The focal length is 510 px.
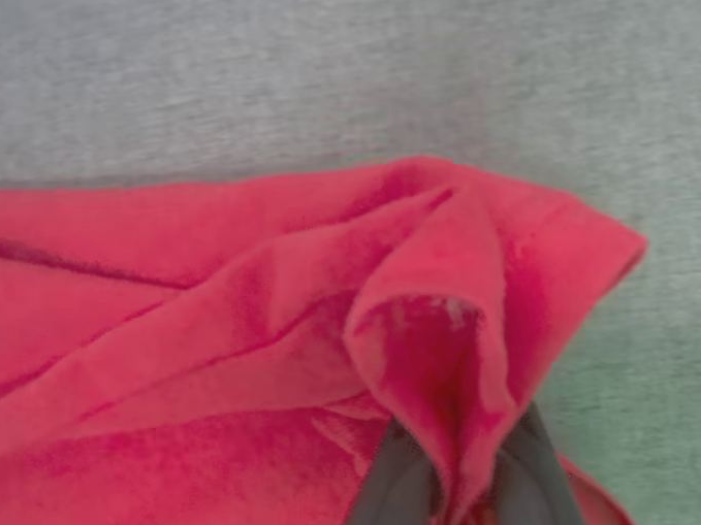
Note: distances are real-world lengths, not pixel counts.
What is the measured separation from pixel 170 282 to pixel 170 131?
0.04m

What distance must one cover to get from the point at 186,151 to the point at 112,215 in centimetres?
2.5

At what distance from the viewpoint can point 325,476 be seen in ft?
0.41

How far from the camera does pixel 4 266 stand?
0.477 ft

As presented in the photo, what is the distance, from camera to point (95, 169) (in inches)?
6.09

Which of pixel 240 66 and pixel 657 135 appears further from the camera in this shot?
pixel 240 66

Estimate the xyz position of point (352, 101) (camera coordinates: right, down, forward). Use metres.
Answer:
(0.001, -0.042, 0.136)

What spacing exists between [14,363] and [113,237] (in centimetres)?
4.2

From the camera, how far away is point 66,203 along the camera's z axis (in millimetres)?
147

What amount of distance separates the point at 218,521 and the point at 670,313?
12.5cm

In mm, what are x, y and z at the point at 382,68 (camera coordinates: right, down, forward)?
(9, -51, 135)

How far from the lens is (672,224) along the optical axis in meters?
0.11

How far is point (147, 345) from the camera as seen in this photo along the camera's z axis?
0.13 meters

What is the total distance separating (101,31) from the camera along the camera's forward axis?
0.515 ft

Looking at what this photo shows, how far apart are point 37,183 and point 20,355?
0.156ft

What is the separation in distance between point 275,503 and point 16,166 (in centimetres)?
11.8

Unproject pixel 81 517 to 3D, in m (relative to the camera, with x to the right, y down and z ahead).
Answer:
(-0.070, 0.068, 0.149)

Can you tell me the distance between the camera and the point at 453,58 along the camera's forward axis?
0.13 m

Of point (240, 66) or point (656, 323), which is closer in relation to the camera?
point (656, 323)

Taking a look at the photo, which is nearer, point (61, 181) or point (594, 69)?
point (594, 69)

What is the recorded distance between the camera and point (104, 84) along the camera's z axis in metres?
0.15
